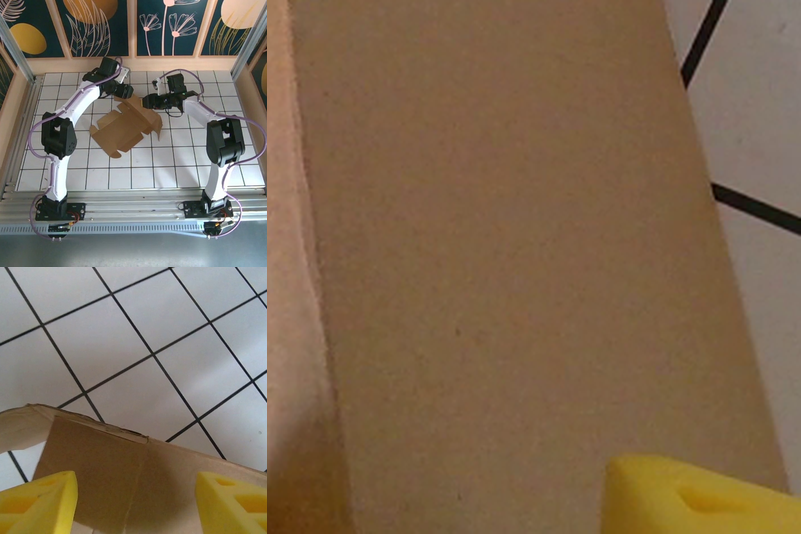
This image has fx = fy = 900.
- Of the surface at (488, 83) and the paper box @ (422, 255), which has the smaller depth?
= paper box @ (422, 255)
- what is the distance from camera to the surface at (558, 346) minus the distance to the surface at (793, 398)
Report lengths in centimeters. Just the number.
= -8.3
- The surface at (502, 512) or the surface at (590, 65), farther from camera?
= surface at (590, 65)
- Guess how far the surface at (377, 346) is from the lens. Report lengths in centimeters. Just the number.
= 9.7
